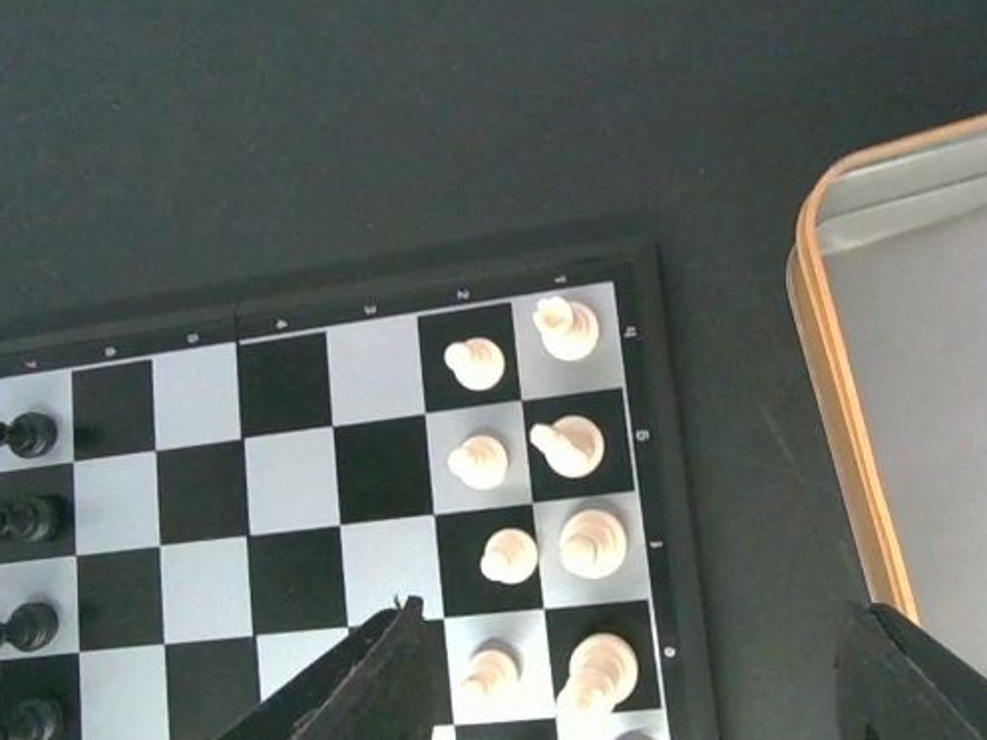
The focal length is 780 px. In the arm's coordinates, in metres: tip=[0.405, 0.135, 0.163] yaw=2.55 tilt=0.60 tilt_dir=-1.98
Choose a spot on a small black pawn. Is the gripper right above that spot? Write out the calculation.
Small black pawn: at (32, 432)
Spot straight below the gripper: (688, 551)
Gap right in the picture ≈ -0.218 m
Gap up in the picture ≈ 0.038 m
Picture right, in the arm's axes = (cos(yaw), sin(yaw)) = (cos(2.55), sin(2.55)) = (-0.830, 0.558)
Picture up, in the arm's axes = (-sin(yaw), cos(yaw)) = (-0.558, -0.830)
Move = gap right × picture right + gap up × picture up = -0.218 × (-0.830, 0.558) + 0.038 × (-0.558, -0.830) = (0.160, -0.153) m
Goal = tip + move = (0.405, 0.135) + (0.160, -0.153) = (0.565, -0.018) m
Distance to move = √(0.160² + (-0.153)²) = 0.221 m
Lined up (within 0.02 m)? 0.221 ≥ 0.02, so no
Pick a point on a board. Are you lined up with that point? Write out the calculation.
Board: at (257, 492)
Spot straight below the gripper: (688, 551)
Gap right in the picture ≈ -0.138 m
Gap up in the picture ≈ 0.018 m
Picture right, in the arm's axes = (cos(yaw), sin(yaw)) = (cos(2.55), sin(2.55)) = (-0.830, 0.558)
Picture up, in the arm's axes = (-sin(yaw), cos(yaw)) = (-0.558, -0.830)
Move = gap right × picture right + gap up × picture up = -0.138 × (-0.830, 0.558) + 0.018 × (-0.558, -0.830) = (0.104, -0.092) m
Goal = tip + move = (0.405, 0.135) + (0.104, -0.092) = (0.509, 0.043) m
Distance to move = √(0.104² + (-0.092)²) = 0.139 m
Lined up (within 0.02 m)? 0.139 ≥ 0.02, so no
